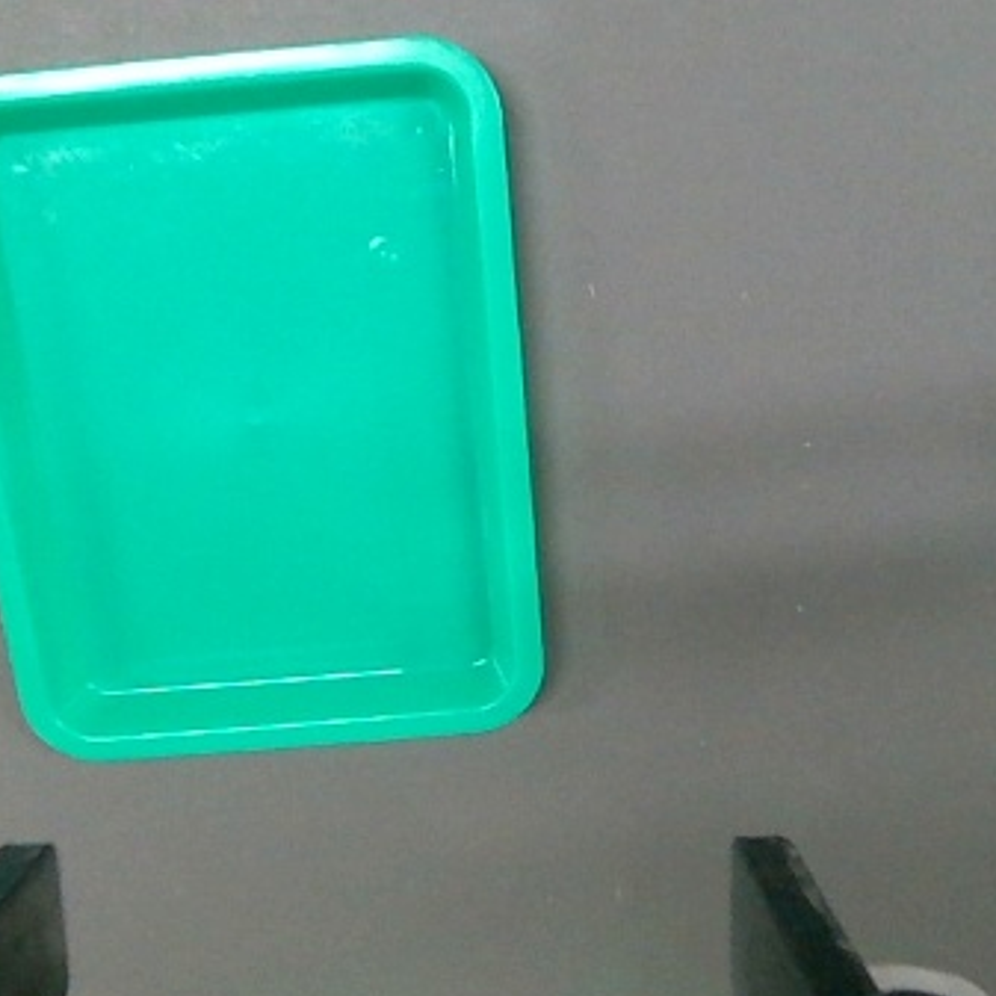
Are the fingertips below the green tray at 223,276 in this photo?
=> yes
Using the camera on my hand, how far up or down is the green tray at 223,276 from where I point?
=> up 12.6 cm
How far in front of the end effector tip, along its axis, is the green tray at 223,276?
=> 39.1 cm
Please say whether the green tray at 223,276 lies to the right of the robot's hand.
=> no
